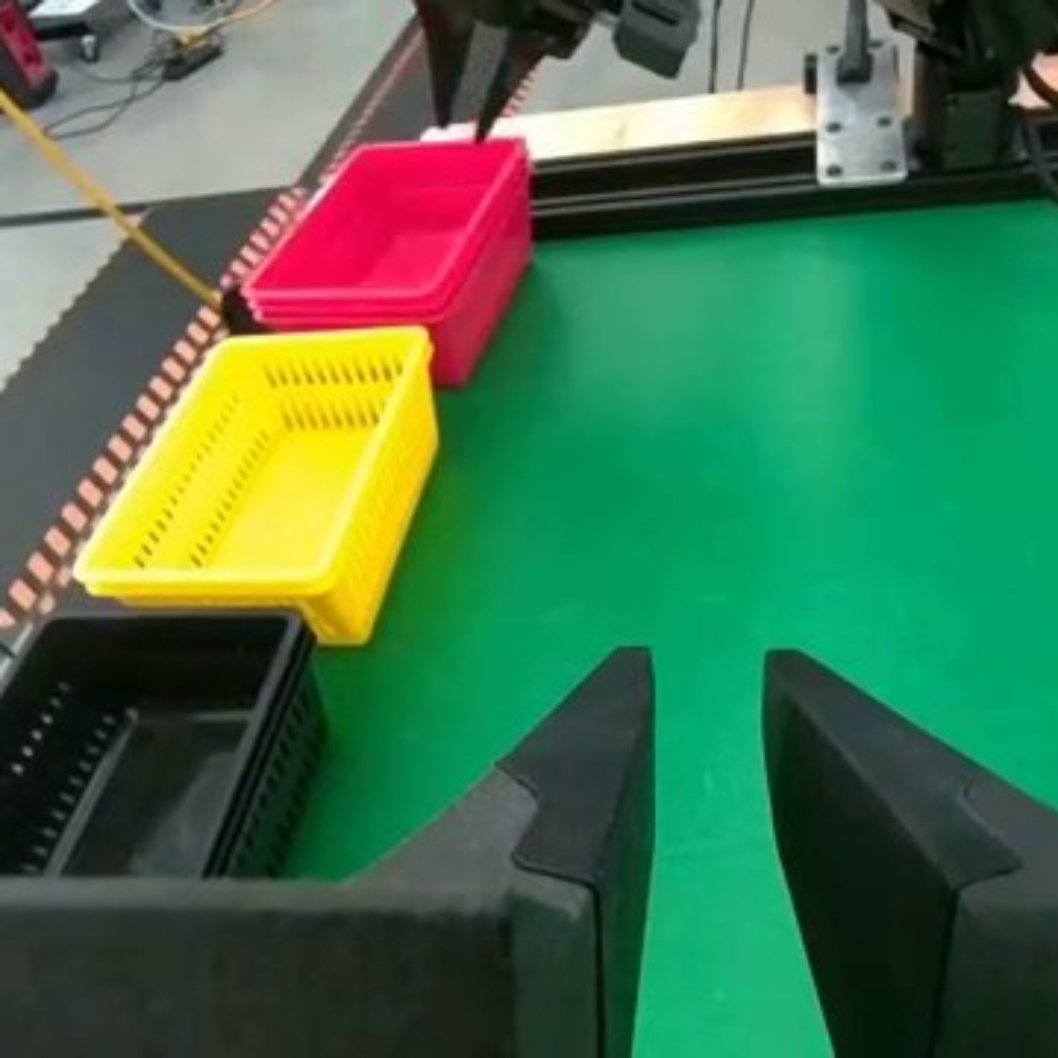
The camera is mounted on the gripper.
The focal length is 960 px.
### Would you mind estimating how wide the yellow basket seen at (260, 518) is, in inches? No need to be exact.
5

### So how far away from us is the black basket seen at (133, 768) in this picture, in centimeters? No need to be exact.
38

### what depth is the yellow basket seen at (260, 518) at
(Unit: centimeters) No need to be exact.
46

